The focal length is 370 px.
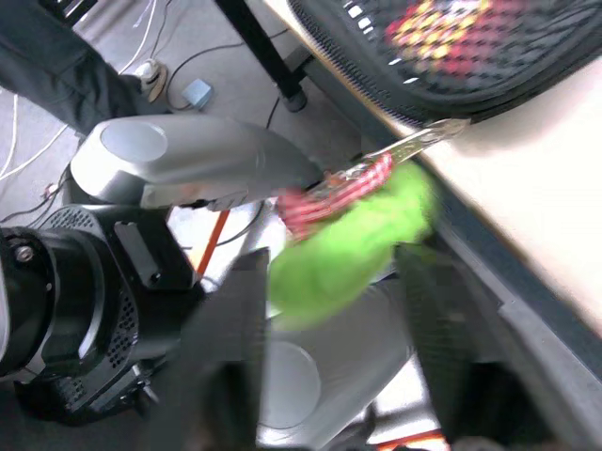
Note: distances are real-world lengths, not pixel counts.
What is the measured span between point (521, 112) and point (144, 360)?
7.71 inches

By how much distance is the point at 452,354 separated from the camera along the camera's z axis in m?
0.068

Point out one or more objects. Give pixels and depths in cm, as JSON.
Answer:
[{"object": "green fuzzy charm", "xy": [349, 244], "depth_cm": 11.0}]

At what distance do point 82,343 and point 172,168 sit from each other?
0.635 ft

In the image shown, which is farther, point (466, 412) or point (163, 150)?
point (163, 150)

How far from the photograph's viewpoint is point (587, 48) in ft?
0.332

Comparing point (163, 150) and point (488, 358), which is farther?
point (163, 150)

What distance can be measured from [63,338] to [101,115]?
97.7 centimetres

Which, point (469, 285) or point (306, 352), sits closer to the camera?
point (469, 285)

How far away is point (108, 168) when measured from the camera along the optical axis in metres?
0.297

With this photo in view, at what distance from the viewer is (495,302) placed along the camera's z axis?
2.91 inches

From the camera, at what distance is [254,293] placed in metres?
0.076

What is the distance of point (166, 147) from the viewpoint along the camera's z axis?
327 mm

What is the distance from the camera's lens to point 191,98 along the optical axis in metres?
1.213

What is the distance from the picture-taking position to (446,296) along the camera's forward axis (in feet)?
0.246

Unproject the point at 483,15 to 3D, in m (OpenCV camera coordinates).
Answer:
(0.058, -0.065, 0.114)

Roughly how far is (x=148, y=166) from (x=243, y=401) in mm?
284

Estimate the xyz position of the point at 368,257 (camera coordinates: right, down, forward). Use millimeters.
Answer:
(21, 10, 109)
